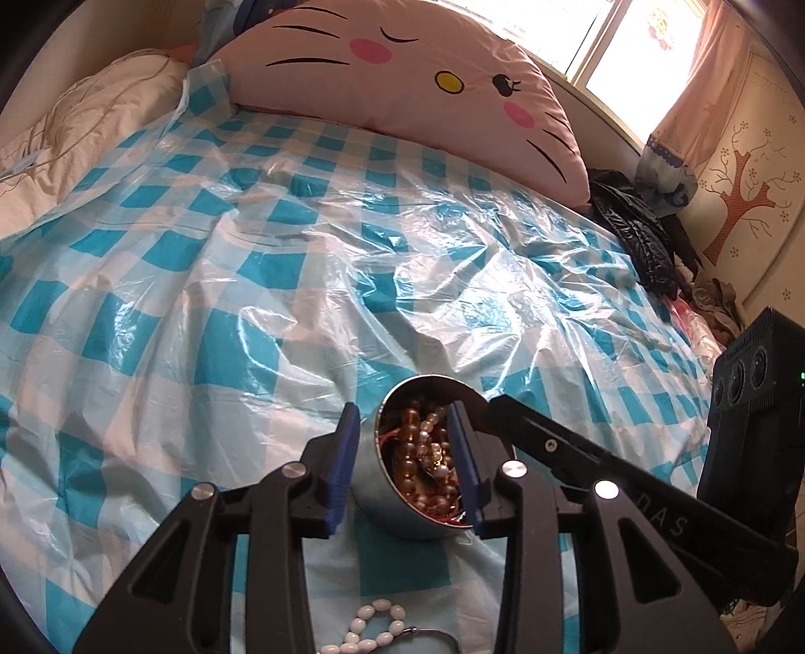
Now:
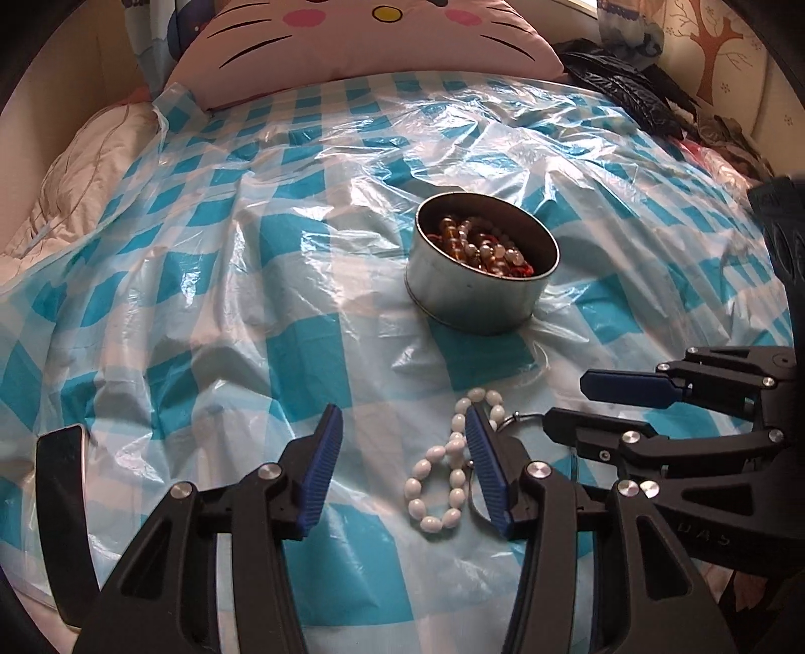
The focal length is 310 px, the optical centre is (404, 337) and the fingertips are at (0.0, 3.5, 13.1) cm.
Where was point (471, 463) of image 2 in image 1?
out of view
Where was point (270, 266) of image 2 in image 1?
[202, 393]
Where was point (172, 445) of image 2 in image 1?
[77, 532]
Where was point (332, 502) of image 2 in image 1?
out of view
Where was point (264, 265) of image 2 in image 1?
[197, 384]
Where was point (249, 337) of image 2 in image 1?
[164, 469]
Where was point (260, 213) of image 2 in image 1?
[214, 299]
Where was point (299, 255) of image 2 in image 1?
[235, 396]
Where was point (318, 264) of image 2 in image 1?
[254, 415]
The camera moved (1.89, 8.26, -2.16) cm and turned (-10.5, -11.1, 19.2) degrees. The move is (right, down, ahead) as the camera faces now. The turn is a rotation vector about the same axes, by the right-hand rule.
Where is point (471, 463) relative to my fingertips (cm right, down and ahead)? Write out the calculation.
Match in image 1: out of view, so can't triangulate
Depth: about 13.9 cm
Right of the camera: about 3.3 cm
Down from the camera: about 6.1 cm
From the fingertips = (right, down, depth) - fingertips = (3.3, 6.1, 13.9) - (0.0, 3.5, 13.1) = (3.3, 2.6, 0.8) cm
Between the fingers? no
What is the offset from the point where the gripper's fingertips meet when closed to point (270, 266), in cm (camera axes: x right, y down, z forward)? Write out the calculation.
Match in image 1: (202, 393)
Lens distortion: too large to triangulate
Depth: about 19.6 cm
Right of the camera: about -9.2 cm
Down from the camera: about -4.9 cm
From the fingertips = (right, down, depth) - fingertips = (-9.2, -4.9, 19.6) - (0.0, 3.5, 13.1) = (-9.2, -8.4, 6.5) cm
Between the fingers? no
